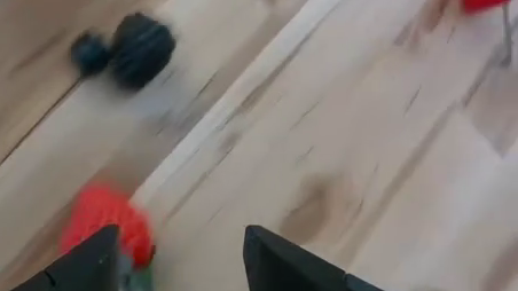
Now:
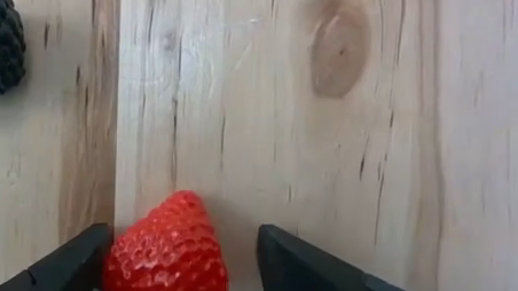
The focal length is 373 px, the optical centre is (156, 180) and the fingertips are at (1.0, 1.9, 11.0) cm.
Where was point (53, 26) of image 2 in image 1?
[176, 75]
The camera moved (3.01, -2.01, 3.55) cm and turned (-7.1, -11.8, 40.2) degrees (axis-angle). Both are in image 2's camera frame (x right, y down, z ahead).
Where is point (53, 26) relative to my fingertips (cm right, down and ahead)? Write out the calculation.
Match in image 1: (176, 75)
Lens distortion: small
Without the rotation = (176, 75) rotated by (7.1, 11.8, -40.2) degrees = (157, 11)
Parallax in x = 157 - 53 = 104 px
Pixels from centre = 157 - 156 = 1 px
Depth = (focal length * move right - pixels from centre * move ahead) / parallax = (373 * 3.01 - 1 * 3.55) / 104 = (1122.73 - 3.55) / 104 = 1119.18 / 104 = 10.8 cm
Right of the camera = (x - centre x) * depth / focal length = (53 - 156) * 10.8 / 373 = -3.0 cm
Down from the camera = (y - centre y) * depth / focal length = (26 - 180) * 10.8 / 373 = -4.5 cm
From the fingertips = (right, down, depth) - fingertips = (-3.0, -4.5, 10.8) - (1.0, 1.9, 11.0) = (-4.0, -6.4, -0.2) cm
Would the fingertips close on that exact spot? no
